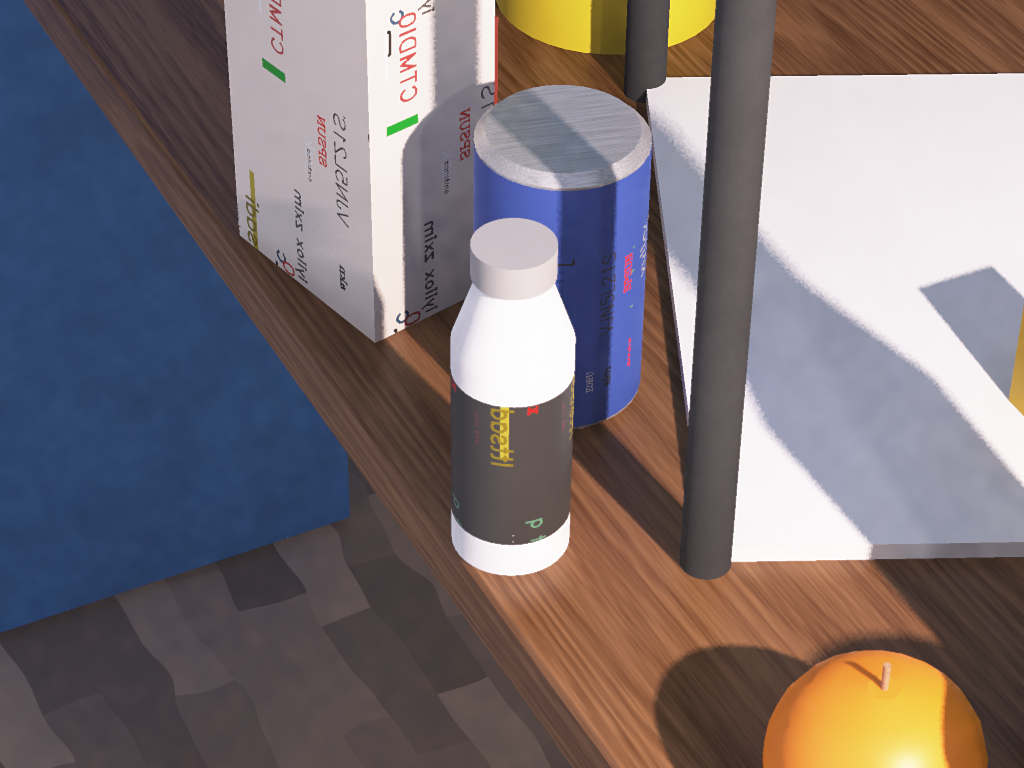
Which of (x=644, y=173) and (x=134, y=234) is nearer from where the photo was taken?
(x=644, y=173)

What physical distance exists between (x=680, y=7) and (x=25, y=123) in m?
0.73

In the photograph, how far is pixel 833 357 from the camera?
3.636ft

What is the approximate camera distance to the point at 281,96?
110.1 cm

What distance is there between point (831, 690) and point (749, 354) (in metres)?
0.25

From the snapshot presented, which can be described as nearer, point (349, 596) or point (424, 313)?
point (424, 313)

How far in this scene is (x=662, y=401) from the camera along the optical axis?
3.601 ft

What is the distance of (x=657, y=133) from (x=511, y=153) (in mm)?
225

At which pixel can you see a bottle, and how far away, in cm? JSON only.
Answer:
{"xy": [512, 403], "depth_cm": 96.8}

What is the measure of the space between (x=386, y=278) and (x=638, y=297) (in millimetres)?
109

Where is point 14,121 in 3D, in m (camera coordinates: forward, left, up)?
(1.885, 0.337, 0.178)

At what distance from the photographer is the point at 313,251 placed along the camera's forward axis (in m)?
1.13

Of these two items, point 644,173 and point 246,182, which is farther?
point 246,182

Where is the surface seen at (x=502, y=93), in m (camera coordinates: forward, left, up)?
(1.266, 0.004, 0.132)

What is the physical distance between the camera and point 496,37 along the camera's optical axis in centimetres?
123.5

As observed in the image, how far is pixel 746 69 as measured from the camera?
879 mm

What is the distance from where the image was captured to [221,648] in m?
2.15

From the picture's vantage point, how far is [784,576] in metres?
1.02
